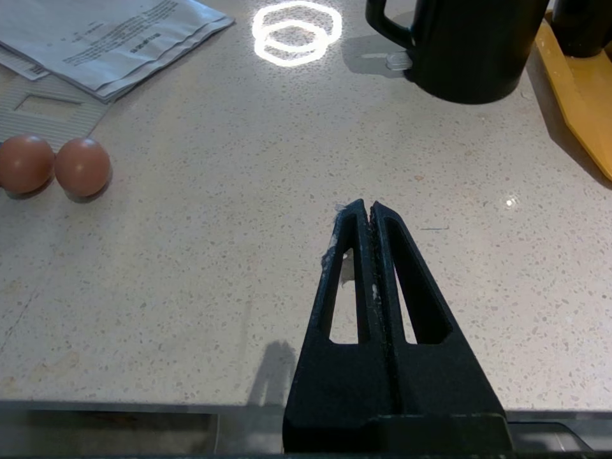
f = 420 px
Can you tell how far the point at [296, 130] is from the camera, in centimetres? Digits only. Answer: 44.0
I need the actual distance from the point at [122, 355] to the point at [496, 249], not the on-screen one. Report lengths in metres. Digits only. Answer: 0.315
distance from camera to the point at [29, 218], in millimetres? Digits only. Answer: 390
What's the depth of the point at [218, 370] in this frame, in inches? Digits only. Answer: 12.1
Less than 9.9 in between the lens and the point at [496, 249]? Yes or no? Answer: no
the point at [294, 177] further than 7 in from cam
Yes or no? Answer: yes
